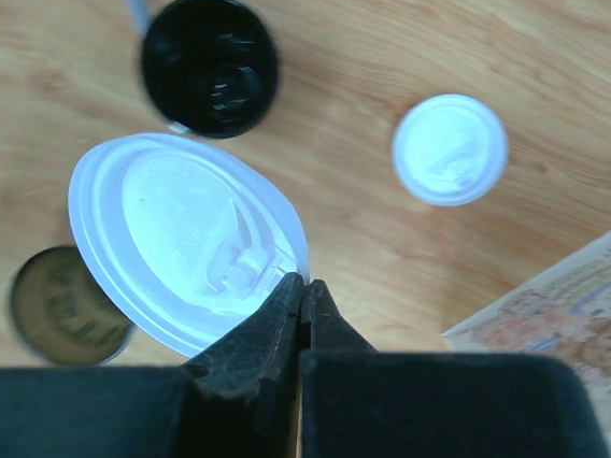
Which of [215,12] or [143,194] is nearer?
[143,194]

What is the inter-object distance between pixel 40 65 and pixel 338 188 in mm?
276

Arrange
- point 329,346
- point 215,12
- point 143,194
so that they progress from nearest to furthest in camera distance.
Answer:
point 329,346 < point 143,194 < point 215,12

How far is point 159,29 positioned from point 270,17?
5.20 inches

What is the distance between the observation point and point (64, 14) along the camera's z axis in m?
0.40

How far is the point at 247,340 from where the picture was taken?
0.298 ft

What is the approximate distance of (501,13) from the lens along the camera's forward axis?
15.59 inches

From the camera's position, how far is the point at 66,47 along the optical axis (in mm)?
397

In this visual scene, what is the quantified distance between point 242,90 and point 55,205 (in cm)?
19.5

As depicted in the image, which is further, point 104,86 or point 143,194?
point 104,86

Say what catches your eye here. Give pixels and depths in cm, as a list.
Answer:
- lid (184,240): 17.2 cm

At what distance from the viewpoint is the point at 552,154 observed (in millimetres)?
408

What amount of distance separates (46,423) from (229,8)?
1.009ft

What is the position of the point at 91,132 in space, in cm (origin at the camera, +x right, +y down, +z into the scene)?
(-18.5, -8.3, 40.4)

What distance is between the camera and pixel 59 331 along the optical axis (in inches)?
13.69

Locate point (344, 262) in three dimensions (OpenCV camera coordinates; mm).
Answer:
(36, 31, 417)

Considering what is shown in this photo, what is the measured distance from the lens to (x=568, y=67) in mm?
401

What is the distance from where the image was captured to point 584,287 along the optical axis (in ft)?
1.18
